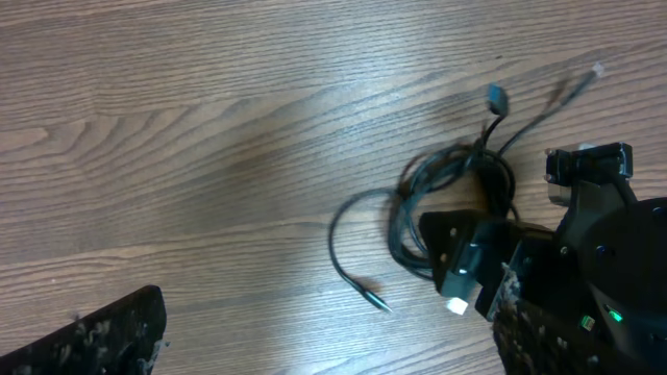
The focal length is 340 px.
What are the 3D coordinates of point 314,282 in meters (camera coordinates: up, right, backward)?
(-0.097, -0.021, -0.348)

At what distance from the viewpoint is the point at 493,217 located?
0.750 ft

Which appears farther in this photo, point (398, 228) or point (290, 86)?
point (398, 228)

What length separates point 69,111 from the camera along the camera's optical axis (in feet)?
1.002

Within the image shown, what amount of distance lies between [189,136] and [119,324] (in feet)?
0.876

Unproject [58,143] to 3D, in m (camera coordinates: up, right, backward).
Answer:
(0.041, -0.254, -0.309)

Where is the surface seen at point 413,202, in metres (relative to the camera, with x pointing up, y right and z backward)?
(-0.015, 0.079, -0.339)

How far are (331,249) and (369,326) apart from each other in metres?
0.096

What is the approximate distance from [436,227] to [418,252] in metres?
0.081

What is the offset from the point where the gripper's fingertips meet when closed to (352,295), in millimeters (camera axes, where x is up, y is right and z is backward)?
(-78, 20, -258)

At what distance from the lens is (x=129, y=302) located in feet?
0.264

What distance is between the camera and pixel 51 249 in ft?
1.068

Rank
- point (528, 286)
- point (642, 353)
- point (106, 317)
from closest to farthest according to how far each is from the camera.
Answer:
1. point (106, 317)
2. point (642, 353)
3. point (528, 286)

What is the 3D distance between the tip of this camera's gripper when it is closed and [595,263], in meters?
0.117

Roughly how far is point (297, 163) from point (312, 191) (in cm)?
3.1

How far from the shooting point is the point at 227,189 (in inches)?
12.83

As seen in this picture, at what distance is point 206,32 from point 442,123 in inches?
9.17

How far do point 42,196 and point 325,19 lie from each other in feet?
1.025

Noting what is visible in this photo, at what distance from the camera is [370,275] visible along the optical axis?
350mm

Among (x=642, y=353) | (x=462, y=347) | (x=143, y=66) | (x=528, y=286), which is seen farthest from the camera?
(x=462, y=347)

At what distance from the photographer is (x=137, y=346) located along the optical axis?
0.271 ft

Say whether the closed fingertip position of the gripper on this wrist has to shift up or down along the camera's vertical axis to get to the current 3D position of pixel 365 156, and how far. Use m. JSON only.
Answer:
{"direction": "up", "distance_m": 0.064}

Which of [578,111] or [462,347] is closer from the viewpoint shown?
[578,111]

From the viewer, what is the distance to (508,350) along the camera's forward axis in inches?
3.50

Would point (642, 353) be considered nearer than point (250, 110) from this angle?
Yes

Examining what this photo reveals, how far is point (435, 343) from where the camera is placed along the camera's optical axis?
369 millimetres

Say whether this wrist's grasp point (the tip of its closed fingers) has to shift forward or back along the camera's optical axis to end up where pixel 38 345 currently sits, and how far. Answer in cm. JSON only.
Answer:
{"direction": "back", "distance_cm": 3.4}
